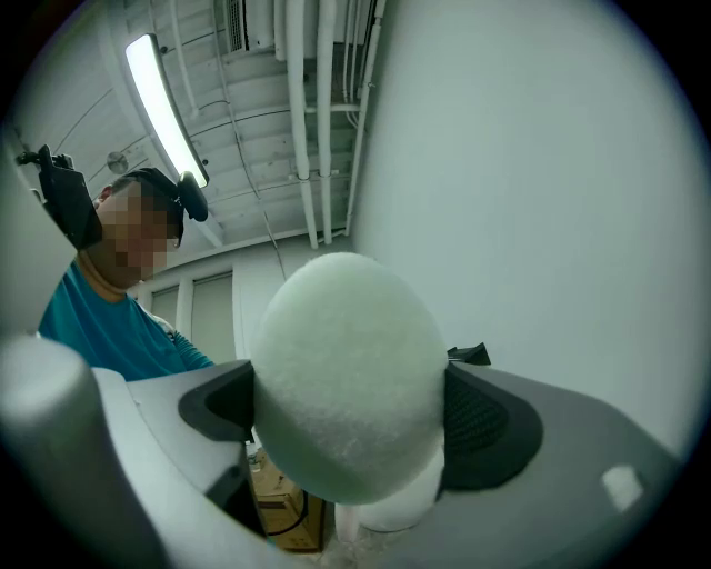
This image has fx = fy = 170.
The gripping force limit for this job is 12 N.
Q1. Is the spot at pixel x=220, y=237 nearer the camera than the point located at x=346, y=378, or is it the reverse?
A1. The point located at x=346, y=378.

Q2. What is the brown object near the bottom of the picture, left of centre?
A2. It looks like a cardboard box.

Q3. What's the range from the camera to the spot at pixel x=451, y=258?
A3. 62.8 cm.

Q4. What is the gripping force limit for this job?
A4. The gripping force limit is 12 N.

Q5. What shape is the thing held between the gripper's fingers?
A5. It looks rounded, roughly like an egg.

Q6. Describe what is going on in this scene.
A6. A gripper is holding a pale, fuzzy object in front of the camera. A person in a blue top stands to the left, in a room with a plain wall and pipes running along the ceiling.

